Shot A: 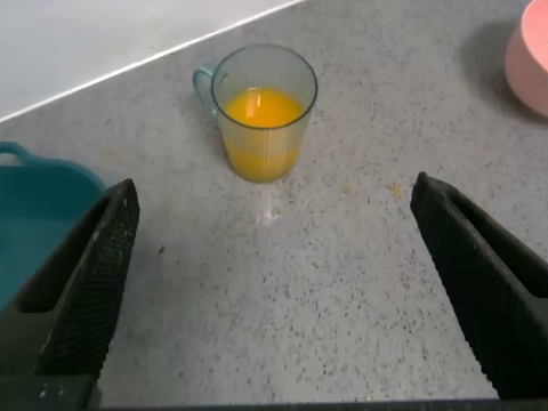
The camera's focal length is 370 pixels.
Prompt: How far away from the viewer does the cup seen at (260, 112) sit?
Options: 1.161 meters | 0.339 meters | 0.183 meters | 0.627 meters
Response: 0.339 meters

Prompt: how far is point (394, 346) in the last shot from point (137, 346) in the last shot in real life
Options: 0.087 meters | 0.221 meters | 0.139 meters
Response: 0.221 meters

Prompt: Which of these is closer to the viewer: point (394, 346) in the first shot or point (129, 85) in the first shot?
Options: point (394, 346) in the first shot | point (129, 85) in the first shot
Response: point (394, 346) in the first shot

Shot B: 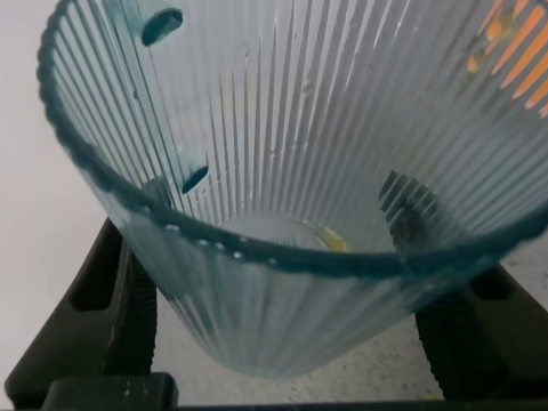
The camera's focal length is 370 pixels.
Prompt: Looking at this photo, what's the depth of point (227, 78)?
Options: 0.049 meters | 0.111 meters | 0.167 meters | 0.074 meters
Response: 0.111 meters

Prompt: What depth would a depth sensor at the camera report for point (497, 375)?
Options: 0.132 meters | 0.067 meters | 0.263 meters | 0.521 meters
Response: 0.067 meters

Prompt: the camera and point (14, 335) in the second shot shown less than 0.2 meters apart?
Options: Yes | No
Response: No

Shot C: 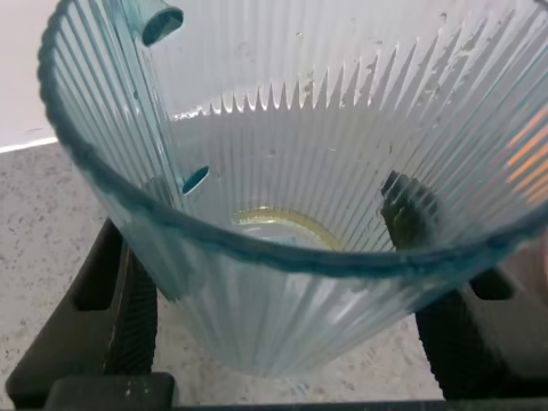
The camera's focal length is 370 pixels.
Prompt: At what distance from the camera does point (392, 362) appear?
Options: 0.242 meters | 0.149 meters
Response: 0.242 meters

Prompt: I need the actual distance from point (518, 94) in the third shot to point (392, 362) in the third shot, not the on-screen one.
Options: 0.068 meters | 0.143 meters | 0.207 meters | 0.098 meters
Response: 0.207 meters

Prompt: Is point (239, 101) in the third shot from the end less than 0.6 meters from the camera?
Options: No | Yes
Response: Yes

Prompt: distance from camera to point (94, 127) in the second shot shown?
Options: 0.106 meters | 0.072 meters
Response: 0.072 meters

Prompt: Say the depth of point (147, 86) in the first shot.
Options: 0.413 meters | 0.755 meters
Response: 0.413 meters

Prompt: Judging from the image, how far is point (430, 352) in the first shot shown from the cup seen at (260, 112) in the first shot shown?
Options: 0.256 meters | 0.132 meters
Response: 0.256 meters

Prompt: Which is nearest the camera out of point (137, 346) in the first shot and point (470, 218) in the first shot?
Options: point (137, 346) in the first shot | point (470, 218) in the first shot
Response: point (470, 218) in the first shot

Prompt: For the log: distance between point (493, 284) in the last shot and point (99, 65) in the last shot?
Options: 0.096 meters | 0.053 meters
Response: 0.096 meters

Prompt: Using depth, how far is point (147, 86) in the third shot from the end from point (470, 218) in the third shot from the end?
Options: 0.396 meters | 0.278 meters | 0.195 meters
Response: 0.396 meters

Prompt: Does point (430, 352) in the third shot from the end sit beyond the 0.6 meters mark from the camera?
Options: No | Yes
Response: No

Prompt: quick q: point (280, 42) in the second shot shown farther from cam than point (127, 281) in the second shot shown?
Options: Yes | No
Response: Yes

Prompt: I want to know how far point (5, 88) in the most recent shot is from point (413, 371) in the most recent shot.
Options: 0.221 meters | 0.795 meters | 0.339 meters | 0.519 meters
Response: 0.339 meters

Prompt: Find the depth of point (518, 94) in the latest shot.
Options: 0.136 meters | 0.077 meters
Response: 0.077 meters

